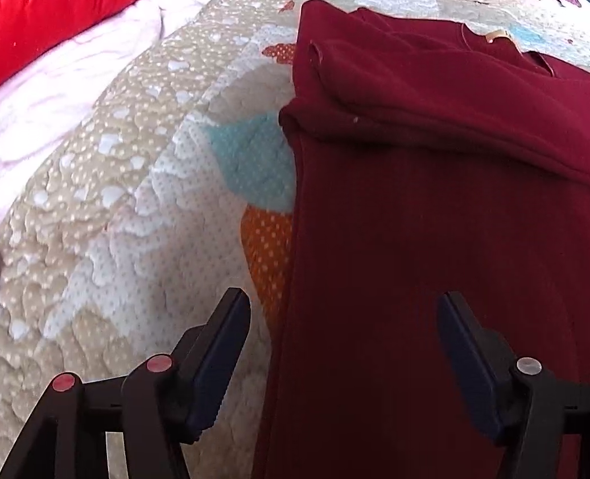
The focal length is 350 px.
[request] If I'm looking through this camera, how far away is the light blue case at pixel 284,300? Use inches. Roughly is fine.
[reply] I can't spot any light blue case.
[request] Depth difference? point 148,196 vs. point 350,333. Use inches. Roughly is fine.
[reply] roughly 2 in
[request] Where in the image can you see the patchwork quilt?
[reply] 119,194
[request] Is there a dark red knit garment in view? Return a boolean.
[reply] true
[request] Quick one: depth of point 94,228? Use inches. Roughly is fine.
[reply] roughly 7 in
